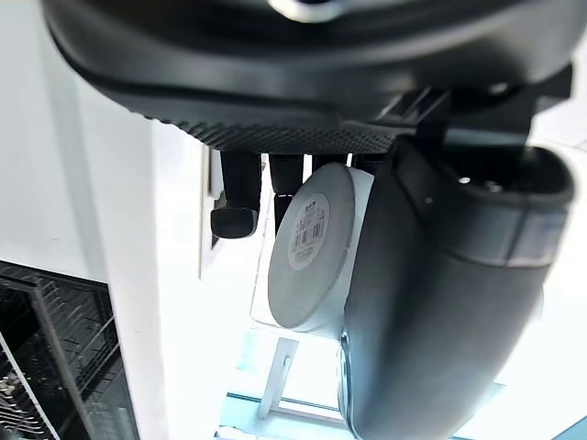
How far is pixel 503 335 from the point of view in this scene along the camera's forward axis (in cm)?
4.5

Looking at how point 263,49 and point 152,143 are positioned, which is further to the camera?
point 152,143

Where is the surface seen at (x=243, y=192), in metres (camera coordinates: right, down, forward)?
(-0.030, -0.021, 0.130)

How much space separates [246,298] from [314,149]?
76.1cm

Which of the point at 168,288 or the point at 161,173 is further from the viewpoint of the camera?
the point at 168,288

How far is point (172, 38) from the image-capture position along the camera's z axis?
39 mm

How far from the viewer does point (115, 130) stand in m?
0.14

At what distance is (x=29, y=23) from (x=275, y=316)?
0.650 ft

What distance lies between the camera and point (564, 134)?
616 millimetres

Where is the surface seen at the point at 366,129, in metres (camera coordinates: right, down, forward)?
(0.015, -0.027, 0.069)

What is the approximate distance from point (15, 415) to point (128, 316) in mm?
489

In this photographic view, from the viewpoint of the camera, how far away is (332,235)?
86 mm

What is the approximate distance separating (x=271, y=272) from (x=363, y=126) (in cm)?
7.8

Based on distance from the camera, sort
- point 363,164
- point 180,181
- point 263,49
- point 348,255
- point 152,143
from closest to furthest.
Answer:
point 263,49 < point 348,255 < point 363,164 < point 152,143 < point 180,181

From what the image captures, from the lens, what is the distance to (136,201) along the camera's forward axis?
16.5 cm

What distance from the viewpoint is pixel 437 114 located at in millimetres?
48

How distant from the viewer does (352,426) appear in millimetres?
70

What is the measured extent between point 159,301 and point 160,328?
3.3cm

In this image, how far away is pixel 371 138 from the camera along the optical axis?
8.4cm

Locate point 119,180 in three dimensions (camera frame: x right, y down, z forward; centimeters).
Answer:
(-10.9, -3.2, 15.8)

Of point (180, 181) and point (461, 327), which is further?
point (180, 181)

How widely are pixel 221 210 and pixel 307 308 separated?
0.07 meters

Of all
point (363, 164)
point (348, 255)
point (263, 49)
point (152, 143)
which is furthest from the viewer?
point (152, 143)
